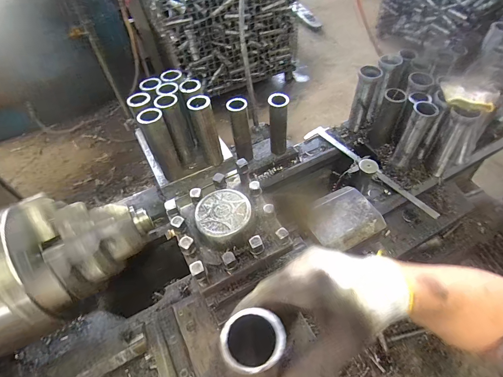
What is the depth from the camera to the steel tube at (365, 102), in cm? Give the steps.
Opposite edges: (372, 65), (354, 132)
Physical span across the line of sight ≈ 19.6 cm
Apparent span = sqrt((372 - 354)^2 + (132 - 65)^2) = 69 px
Focal length ≈ 300 px
Depth = focal length * physical span / apparent span = 300 * 19.6 / 69 = 85.2 cm
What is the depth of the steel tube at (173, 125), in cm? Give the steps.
Opposite edges: (162, 94), (194, 163)
Physical span across the line of sight ≈ 17.1 cm
Apparent span = sqrt((194 - 162)^2 + (163 - 94)^2) = 76 px
Depth = focal length * physical span / apparent span = 300 * 17.1 / 76 = 67.5 cm
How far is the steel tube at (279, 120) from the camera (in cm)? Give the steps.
Opposite edges: (278, 92), (278, 155)
Physical span across the line of sight ≈ 15.9 cm
Apparent span = 155 - 92 = 63 px
Depth = focal length * physical span / apparent span = 300 * 15.9 / 63 = 75.7 cm
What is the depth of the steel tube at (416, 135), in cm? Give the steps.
Opposite edges: (430, 102), (393, 167)
Physical span across the line of sight ≈ 18.6 cm
Apparent span = sqrt((430 - 393)^2 + (167 - 102)^2) = 75 px
Depth = focal length * physical span / apparent span = 300 * 18.6 / 75 = 74.4 cm
